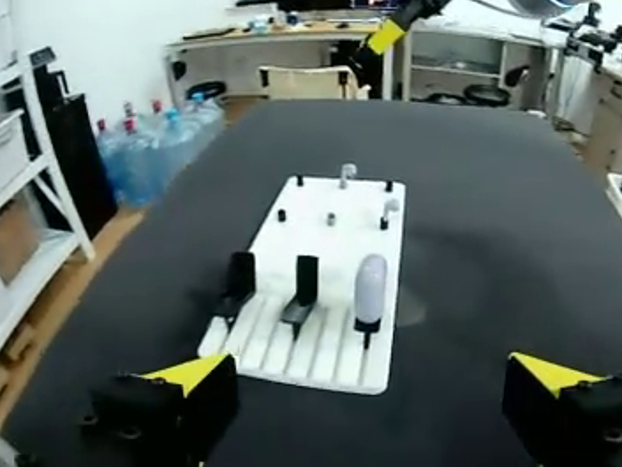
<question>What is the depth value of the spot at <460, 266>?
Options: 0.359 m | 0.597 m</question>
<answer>0.359 m</answer>
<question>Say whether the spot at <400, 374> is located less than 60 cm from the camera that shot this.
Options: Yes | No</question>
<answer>Yes</answer>
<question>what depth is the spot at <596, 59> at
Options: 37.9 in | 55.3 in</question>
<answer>55.3 in</answer>
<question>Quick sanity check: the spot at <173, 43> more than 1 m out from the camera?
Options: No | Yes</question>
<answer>Yes</answer>
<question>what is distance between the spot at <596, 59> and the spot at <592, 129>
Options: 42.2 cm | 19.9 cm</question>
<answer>42.2 cm</answer>
